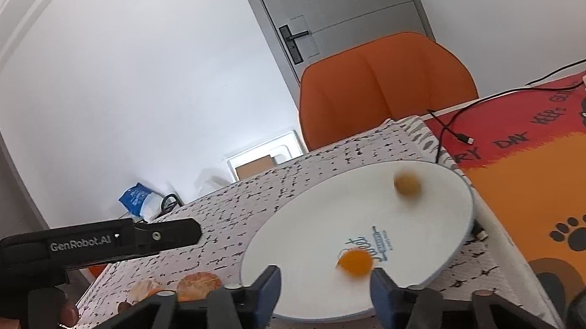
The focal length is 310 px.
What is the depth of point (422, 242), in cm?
24.4
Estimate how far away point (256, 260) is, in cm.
27.7
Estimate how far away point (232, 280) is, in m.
0.321
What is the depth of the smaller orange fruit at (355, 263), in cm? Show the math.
Real size ≈ 2.3 cm
Edge pixels: (348, 273), (366, 251)
Size in the image = √((366 − 348)² + (273 − 251)²) = 28 px
Distance = focal length × real size ÷ size in the image = 310 × 2.3 ÷ 28 = 25.5 cm
